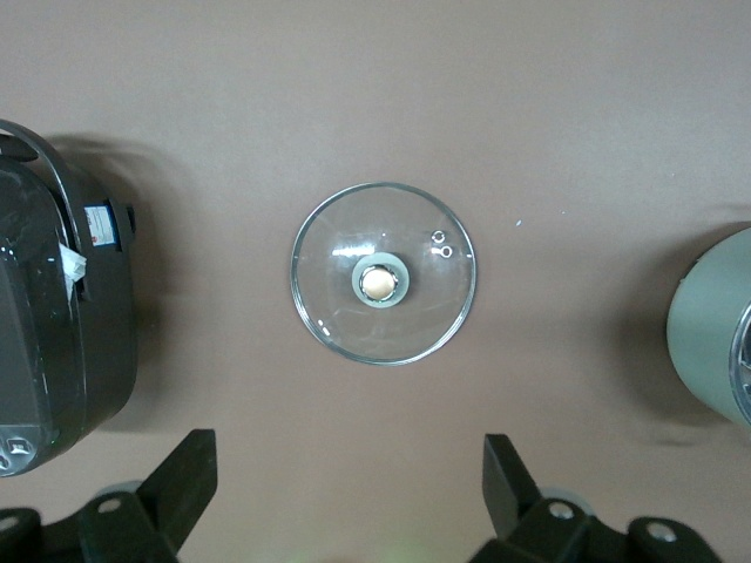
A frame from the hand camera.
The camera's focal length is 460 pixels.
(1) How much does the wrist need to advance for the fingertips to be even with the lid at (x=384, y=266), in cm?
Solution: 38.5cm
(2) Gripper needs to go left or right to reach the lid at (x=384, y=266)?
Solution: Right
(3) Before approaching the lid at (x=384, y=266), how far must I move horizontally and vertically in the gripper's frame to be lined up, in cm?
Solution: 1.6cm right, 5.2cm up
